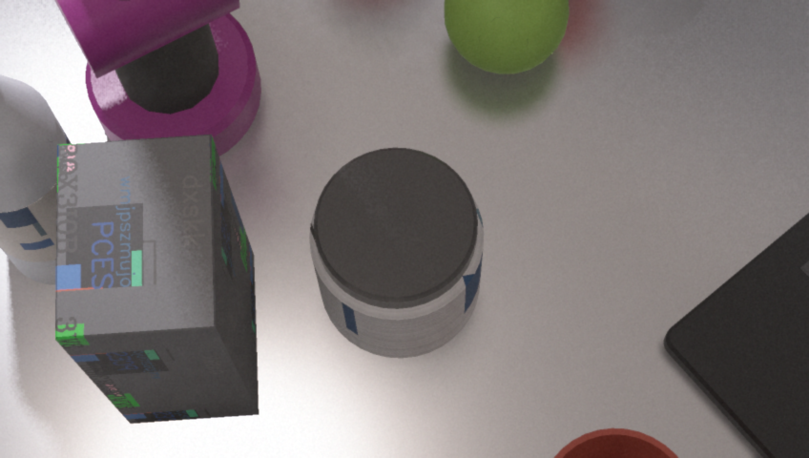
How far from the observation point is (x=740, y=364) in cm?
79.9

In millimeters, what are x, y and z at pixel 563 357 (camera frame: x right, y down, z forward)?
(84, 68, 814)

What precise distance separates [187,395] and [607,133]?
278 millimetres

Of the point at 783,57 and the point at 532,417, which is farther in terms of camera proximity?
the point at 783,57

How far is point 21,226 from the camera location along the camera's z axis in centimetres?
74.5

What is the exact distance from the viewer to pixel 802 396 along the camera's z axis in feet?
2.599

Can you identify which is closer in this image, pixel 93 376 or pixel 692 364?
pixel 93 376

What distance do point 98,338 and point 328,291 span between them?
0.138m

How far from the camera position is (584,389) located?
2.651 feet

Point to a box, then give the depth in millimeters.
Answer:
[155,279], 654 millimeters

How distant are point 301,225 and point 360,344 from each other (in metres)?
0.080

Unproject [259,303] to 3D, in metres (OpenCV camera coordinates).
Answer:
(-0.078, 0.040, 0.827)

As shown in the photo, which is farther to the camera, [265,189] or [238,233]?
[265,189]

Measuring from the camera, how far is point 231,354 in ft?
2.285

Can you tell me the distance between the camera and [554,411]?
2.639 ft

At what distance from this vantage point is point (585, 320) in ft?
2.692

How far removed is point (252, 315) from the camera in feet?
2.638

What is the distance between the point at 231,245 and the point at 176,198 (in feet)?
0.217
